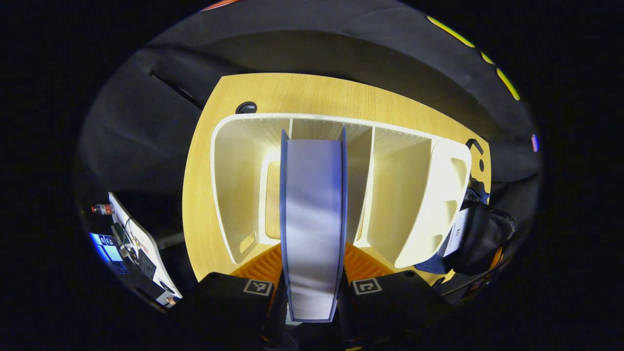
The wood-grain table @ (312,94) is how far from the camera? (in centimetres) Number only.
31.1
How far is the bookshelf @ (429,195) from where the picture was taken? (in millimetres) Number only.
143
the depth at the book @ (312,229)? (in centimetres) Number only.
10.0
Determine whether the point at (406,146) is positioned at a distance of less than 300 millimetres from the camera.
yes
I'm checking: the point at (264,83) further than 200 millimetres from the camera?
yes
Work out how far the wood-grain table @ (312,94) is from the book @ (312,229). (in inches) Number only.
13.1
